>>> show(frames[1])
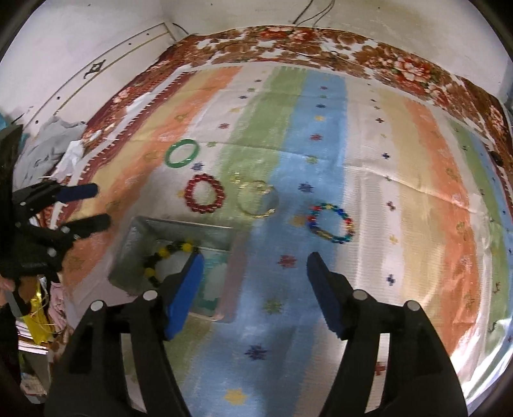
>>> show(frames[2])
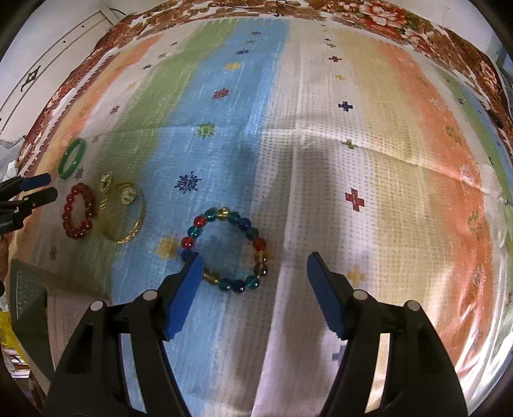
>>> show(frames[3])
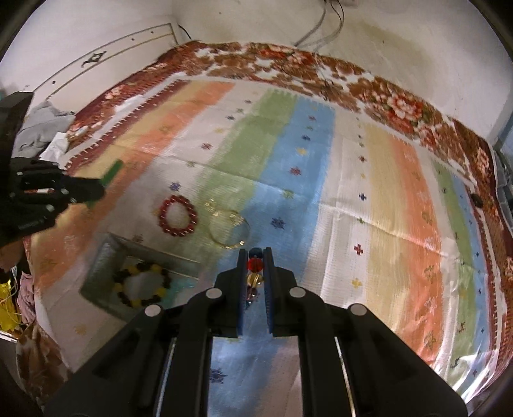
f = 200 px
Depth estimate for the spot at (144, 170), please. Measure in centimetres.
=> Approx. 35.1 cm.
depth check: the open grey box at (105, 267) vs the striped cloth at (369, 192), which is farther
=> The striped cloth.
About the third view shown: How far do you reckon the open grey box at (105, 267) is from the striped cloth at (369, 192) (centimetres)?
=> Approx. 47.1 cm.
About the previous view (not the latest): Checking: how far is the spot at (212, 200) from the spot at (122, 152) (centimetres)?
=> Approx. 14.3 cm.
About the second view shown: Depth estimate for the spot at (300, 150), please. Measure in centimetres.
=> Approx. 16.6 cm.
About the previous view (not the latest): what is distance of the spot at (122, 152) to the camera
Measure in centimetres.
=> Approx. 19.1 cm.
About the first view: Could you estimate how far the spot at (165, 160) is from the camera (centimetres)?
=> Approx. 36.1 cm.
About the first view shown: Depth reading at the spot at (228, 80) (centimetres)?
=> Approx. 51.4 cm.
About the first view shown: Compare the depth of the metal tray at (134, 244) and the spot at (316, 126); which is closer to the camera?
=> The metal tray at (134, 244).
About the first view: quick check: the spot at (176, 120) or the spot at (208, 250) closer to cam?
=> The spot at (208, 250).
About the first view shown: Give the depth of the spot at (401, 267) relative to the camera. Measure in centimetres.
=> Approx. 20.9 cm.
